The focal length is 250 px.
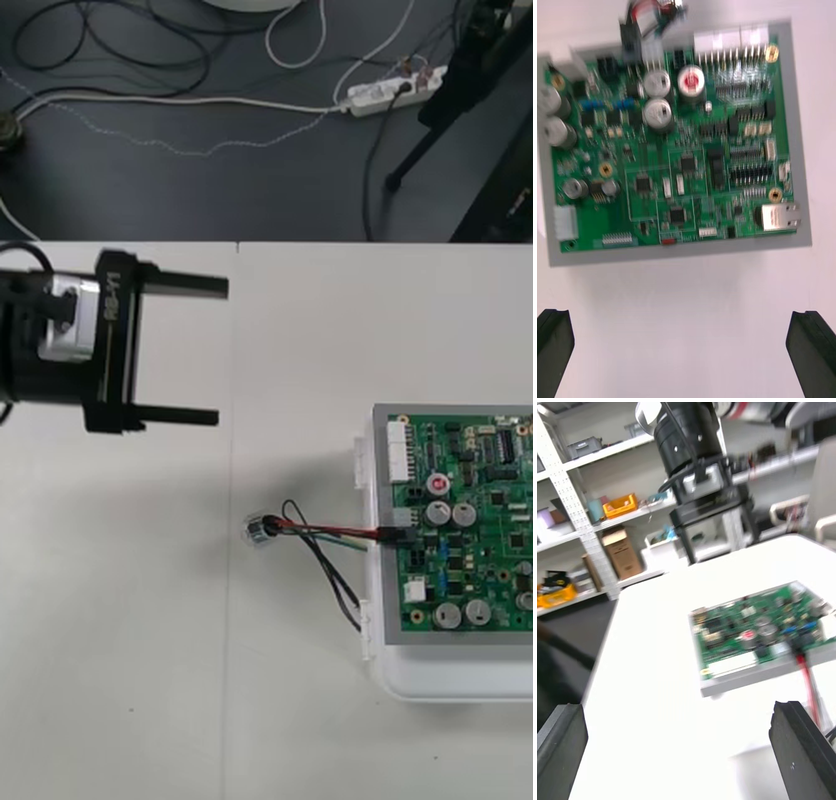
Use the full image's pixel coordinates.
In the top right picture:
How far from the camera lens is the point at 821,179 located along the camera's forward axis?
31.3 centimetres

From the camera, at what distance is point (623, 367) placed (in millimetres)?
333

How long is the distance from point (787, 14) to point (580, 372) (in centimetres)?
56.3

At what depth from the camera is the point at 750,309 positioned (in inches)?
12.63

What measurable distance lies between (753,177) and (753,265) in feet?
0.610

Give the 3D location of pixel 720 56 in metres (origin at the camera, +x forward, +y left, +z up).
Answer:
(0.167, -0.026, 0.099)

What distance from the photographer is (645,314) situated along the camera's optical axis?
13.02 inches

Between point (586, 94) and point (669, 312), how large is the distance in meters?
0.280

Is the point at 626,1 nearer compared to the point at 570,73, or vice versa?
the point at 570,73

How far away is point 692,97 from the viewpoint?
0.164 m

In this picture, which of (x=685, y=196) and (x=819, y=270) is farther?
(x=819, y=270)

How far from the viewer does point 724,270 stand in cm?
32.4

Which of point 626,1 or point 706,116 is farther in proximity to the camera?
point 626,1

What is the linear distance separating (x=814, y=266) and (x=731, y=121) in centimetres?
24.3

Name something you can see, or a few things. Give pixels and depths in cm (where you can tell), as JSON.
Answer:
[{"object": "plug", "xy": [630, 37], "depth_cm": 16.6}, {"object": "harness", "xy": [651, 12]}]

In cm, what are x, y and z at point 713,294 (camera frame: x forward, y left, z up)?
(32.5, -4.0, -12.6)

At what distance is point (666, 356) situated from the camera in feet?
1.078

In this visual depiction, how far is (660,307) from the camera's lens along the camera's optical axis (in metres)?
0.329
